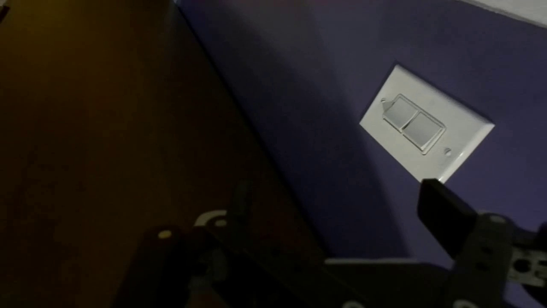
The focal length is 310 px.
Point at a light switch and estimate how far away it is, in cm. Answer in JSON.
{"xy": [401, 110], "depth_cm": 32.8}
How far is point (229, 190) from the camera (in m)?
0.41
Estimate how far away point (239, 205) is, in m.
0.13
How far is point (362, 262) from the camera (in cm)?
9.8
